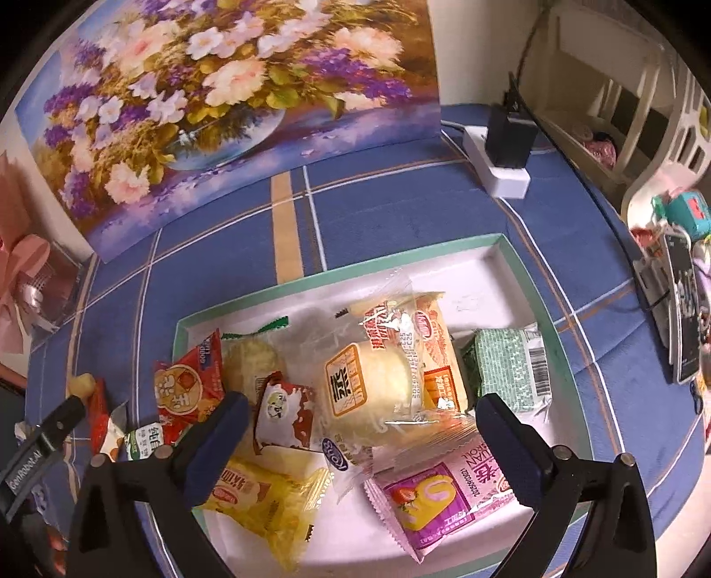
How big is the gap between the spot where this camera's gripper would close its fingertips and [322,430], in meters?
0.044

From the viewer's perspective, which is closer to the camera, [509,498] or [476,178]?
[509,498]

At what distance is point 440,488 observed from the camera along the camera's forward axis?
0.126 meters

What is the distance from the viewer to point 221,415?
0.265 feet

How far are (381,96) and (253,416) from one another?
36.0 centimetres

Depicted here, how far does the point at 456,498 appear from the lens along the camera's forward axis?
12.0 centimetres

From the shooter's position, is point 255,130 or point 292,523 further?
point 255,130

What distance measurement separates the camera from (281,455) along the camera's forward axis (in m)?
0.146

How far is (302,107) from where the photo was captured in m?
0.254

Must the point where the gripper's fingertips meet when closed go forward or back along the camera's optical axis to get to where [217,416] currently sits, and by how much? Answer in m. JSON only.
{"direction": "back", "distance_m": 0.049}

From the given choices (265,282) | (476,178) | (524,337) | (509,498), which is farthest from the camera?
(476,178)

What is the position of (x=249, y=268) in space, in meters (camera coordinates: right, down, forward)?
(-0.110, -0.044, 0.257)

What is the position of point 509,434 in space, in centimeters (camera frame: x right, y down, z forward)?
(4.9, 4.0, 7.4)

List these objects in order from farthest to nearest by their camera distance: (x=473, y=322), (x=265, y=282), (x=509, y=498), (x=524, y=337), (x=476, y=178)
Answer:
(x=476, y=178) > (x=265, y=282) > (x=473, y=322) > (x=524, y=337) > (x=509, y=498)

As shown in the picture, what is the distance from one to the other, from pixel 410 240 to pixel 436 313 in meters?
0.101

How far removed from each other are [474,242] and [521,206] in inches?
4.33

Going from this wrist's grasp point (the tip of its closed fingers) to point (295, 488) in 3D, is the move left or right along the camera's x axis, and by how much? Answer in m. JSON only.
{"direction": "left", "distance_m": 0.040}

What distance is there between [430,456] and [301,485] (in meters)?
0.081

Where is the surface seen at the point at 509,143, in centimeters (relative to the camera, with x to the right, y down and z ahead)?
(14.9, -16.8, 20.4)

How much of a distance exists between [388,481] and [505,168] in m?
0.310

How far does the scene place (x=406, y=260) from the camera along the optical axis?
0.208m

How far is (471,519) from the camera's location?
0.369 ft

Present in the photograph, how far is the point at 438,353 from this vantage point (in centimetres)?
16.0

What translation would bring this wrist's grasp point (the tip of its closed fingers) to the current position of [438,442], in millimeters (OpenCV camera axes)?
(44, 39, 12)

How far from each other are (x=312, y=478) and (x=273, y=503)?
3.1cm

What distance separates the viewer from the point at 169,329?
24.2 centimetres

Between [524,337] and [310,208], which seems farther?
[310,208]
